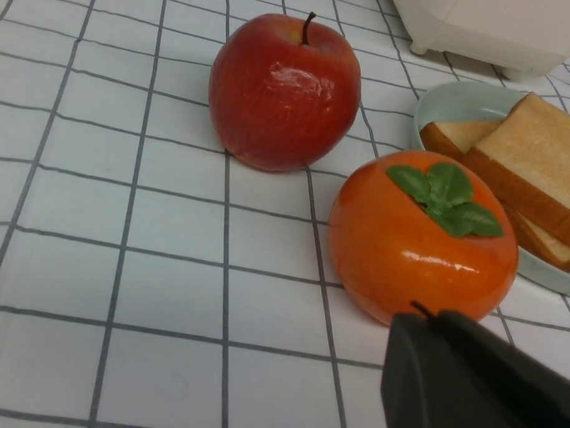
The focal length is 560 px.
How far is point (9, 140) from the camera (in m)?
0.270
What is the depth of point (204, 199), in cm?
27.9
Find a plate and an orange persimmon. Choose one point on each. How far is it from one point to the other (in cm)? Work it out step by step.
Plate: pixel (454, 101), depth: about 40.1 cm
Orange persimmon: pixel (420, 241), depth: about 21.9 cm
Gap in the image plane: about 12.9 cm
Depth gap = 40.1 - 21.9 = 18.2 cm
Distance = sqrt(gap in the image plane^2 + depth gap^2) = sqrt(12.9^2 + 18.2^2) = 22.3 cm
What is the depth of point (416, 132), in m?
0.349
